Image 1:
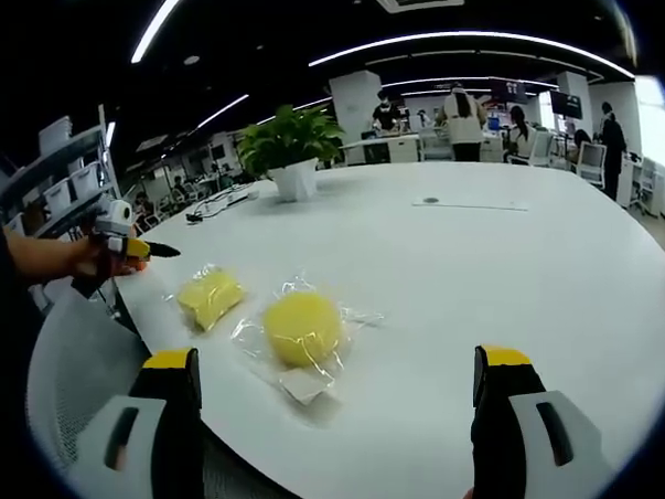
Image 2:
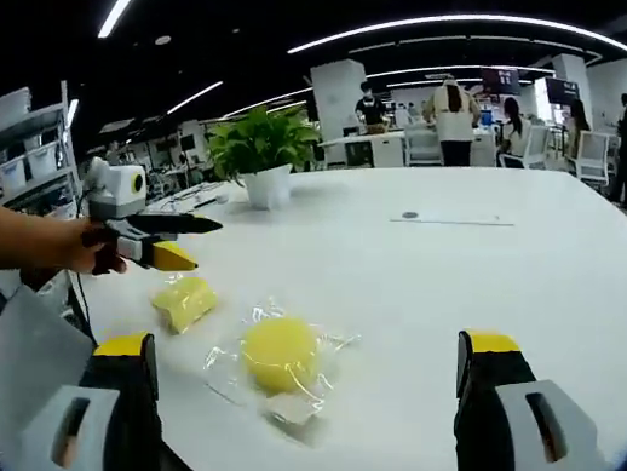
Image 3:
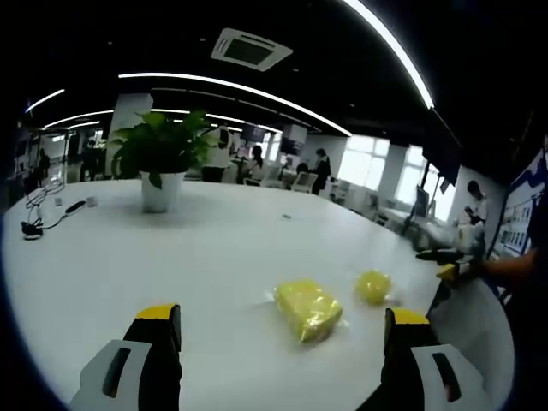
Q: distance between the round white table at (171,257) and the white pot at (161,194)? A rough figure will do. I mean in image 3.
The vector from the round white table at (171,257) to the white pot at (161,194) has a length of 251 mm.
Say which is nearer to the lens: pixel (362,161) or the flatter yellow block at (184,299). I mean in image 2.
Between the flatter yellow block at (184,299) and pixel (362,161), the nearer to the camera turns out to be the flatter yellow block at (184,299).
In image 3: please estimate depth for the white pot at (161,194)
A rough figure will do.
From where the picture was taken, the white pot at (161,194) is about 446 mm away.
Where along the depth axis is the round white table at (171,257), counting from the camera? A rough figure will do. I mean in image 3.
The depth at the round white table at (171,257) is 305 mm.
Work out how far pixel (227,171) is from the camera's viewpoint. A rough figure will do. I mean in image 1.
Along the camera's viewing axis, pixel (227,171) is 4899 mm out.
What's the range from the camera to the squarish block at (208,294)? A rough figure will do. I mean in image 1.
The depth of the squarish block at (208,294) is 300 mm.
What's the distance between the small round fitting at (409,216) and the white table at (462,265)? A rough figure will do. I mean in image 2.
The real-world distance between the small round fitting at (409,216) and the white table at (462,265) is approximately 234 mm.
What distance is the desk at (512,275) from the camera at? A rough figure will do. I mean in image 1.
The estimated depth of the desk at (512,275) from the camera is 244 mm.
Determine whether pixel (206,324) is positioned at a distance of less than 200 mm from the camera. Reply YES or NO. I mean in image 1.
NO
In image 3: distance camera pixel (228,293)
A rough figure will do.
The range from the camera to pixel (228,293) is 270 mm.
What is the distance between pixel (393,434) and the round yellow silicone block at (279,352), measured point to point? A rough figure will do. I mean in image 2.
The Euclidean distance from pixel (393,434) to the round yellow silicone block at (279,352) measures 133 mm.
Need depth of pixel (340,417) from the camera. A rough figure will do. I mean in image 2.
From where the picture was taken, pixel (340,417) is about 186 mm away.
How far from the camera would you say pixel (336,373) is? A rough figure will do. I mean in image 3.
Pixel (336,373) is at a depth of 163 mm.
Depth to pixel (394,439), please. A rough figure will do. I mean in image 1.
From where the picture was taken, pixel (394,439) is about 130 mm away.
